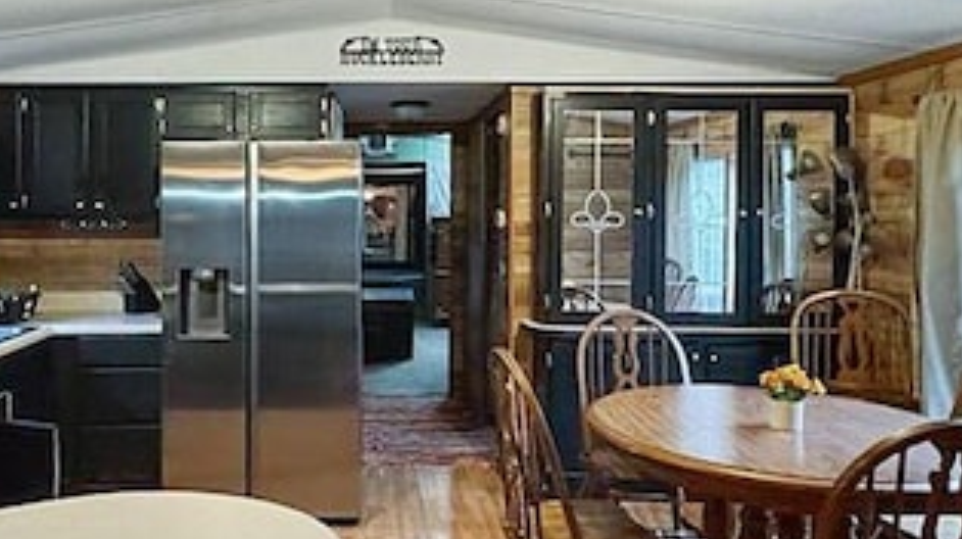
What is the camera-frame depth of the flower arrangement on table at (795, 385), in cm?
318.6
